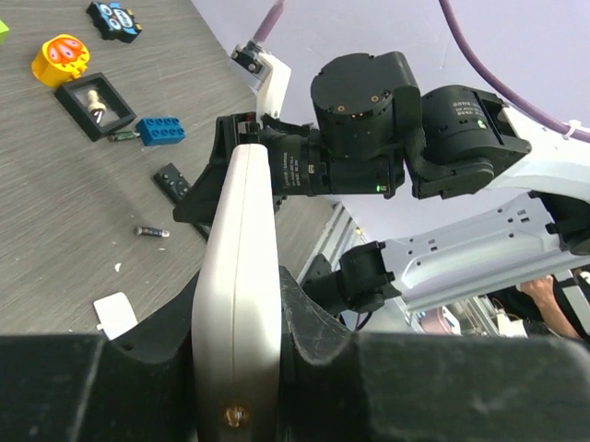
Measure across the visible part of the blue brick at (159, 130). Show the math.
Real size ≈ 6.3 cm
Endpoints: (138, 132), (183, 129)
Size in pixels = √((183 - 138)² + (132 - 129)²) = 45 px
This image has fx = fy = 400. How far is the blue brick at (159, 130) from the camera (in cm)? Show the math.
Distance from the camera = focal length × real size / size in pixels = 400 × 6.3 / 45 = 56.0 cm
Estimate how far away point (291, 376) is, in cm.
7.6
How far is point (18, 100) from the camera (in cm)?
41.3
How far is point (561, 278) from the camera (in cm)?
84.5
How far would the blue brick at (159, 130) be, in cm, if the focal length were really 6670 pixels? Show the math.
Distance from the camera = focal length × real size / size in pixels = 6670 × 6.3 / 45 = 933.8 cm
